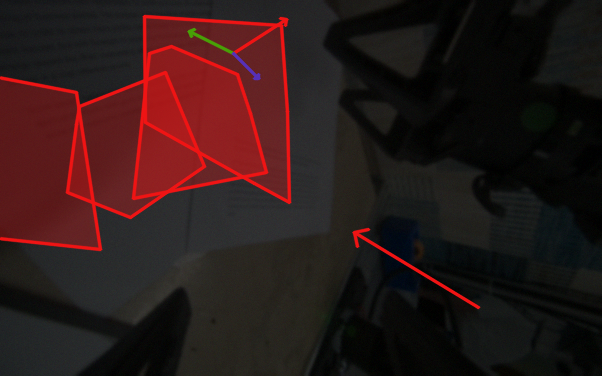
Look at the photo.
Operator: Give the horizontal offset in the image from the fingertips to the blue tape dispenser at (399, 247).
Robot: Right: 22.9 centimetres.
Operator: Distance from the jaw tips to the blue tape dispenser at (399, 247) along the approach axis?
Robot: 27.1 centimetres.
